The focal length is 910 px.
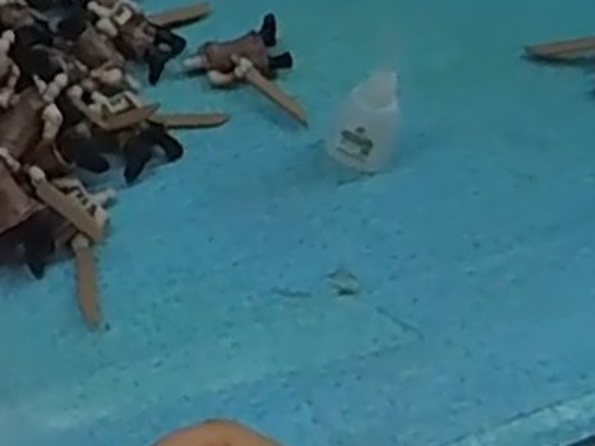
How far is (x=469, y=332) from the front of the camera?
48.0 centimetres

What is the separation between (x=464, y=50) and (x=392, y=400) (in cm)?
25.5

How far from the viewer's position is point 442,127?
560 millimetres

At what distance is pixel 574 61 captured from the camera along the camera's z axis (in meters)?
0.612

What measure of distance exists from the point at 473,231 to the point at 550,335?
6.4 centimetres

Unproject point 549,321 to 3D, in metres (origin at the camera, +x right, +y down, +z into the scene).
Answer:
(0.119, 0.047, 0.495)

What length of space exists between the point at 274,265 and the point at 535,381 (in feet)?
0.430

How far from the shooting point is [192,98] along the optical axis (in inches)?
20.83

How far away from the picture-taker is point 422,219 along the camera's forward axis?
51.3 cm

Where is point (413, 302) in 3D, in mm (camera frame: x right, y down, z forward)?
(54, 38, 484)

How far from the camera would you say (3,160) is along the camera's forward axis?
0.422 m

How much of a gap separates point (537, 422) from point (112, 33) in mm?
297

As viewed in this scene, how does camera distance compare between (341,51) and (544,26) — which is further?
(544,26)

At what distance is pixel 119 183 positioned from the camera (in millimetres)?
484

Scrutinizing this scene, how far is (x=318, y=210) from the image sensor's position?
504 millimetres

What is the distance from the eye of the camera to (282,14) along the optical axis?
0.569 m

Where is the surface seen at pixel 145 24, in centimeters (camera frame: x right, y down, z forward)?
(-8.9, -11.7, 52.6)

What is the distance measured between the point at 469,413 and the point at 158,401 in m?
0.142

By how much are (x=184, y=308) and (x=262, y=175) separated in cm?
9.6
